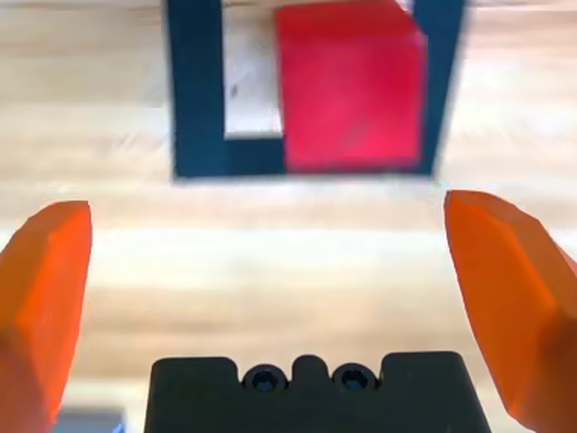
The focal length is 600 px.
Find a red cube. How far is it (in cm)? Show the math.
Location: (349, 55)
Endpoints: (282, 91), (426, 80)
Span in the image = √((426 - 282)² + (91 - 80)²) = 144 px
Real span ≈ 4.0 cm
Depth = focal length × real span / span in the image = 600 × 4.0 / 144 = 16.7 cm
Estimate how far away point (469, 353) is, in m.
0.284
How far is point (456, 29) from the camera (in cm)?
20.1
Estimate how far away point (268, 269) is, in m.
0.258
